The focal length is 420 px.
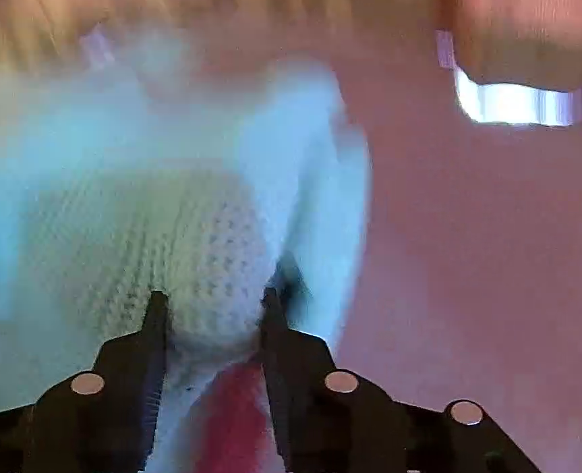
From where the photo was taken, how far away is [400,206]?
287 millimetres

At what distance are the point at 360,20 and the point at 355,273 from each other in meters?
0.261

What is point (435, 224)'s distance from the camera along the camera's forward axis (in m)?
0.274

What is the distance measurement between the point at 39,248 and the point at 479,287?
0.803 ft

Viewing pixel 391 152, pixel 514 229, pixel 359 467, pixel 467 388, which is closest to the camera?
pixel 359 467

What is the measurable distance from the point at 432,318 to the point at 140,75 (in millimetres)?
390

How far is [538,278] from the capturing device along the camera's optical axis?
9.34 inches

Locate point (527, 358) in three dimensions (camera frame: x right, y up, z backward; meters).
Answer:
(0.140, -0.072, -0.207)

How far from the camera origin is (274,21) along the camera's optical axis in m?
0.398

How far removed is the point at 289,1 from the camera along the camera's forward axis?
37.1 cm

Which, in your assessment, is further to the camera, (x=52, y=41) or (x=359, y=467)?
(x=52, y=41)

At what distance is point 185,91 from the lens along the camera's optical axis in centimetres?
39.3

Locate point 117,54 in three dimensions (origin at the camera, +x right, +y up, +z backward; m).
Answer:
(-0.211, 0.226, -0.448)

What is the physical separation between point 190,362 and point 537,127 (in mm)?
353

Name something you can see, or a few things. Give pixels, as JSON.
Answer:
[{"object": "red strip", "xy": [226, 457]}]

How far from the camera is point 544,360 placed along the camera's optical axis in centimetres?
20.4

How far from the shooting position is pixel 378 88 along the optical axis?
362 millimetres

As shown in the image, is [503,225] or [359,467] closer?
[359,467]
